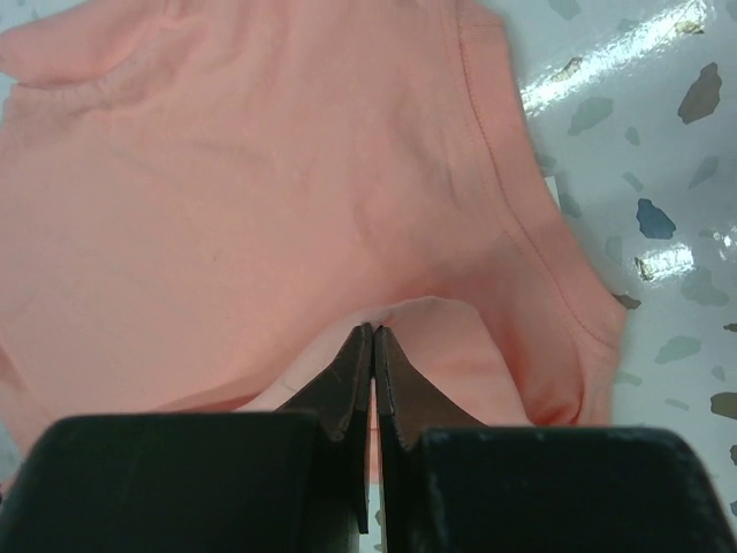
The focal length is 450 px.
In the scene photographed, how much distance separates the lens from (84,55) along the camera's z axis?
11.99 inches

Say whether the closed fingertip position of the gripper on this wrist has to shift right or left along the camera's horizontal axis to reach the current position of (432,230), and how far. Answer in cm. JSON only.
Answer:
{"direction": "right", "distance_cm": 3.1}

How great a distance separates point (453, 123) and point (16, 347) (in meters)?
0.499

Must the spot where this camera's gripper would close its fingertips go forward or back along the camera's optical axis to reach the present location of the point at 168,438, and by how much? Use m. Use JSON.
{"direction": "back", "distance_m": 0.117}

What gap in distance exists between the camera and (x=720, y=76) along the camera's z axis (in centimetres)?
17.9

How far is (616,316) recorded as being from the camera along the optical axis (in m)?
0.222

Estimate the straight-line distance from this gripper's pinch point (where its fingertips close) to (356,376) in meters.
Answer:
0.050

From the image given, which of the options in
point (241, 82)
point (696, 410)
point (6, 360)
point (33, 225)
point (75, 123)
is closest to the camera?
point (696, 410)

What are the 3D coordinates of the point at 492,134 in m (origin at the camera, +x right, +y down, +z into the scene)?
(0.056, -0.072, 0.219)

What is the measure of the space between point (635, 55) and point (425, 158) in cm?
10.1

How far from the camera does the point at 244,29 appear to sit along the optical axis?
0.828 feet

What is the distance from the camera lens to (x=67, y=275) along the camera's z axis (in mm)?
391

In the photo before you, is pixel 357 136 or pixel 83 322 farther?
pixel 83 322

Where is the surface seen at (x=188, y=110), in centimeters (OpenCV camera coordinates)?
(-12.0, -11.0, 28.5)

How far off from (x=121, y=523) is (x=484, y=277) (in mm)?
227

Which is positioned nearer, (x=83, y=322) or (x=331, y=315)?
(x=331, y=315)

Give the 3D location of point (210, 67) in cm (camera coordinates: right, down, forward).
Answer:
(-10.0, -12.9, 26.9)

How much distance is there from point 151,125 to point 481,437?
0.333 m

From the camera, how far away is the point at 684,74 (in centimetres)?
18.3

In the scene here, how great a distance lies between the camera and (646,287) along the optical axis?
0.701 feet

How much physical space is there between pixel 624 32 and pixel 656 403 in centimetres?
17.6

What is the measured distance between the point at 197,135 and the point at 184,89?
0.028 m

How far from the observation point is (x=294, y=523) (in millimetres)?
32

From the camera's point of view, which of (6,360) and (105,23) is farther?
(6,360)

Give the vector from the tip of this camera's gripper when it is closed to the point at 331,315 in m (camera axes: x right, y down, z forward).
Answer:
(-0.029, 0.002, 0.142)

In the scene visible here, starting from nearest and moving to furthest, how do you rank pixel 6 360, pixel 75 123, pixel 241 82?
1. pixel 241 82
2. pixel 75 123
3. pixel 6 360

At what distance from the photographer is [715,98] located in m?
0.181
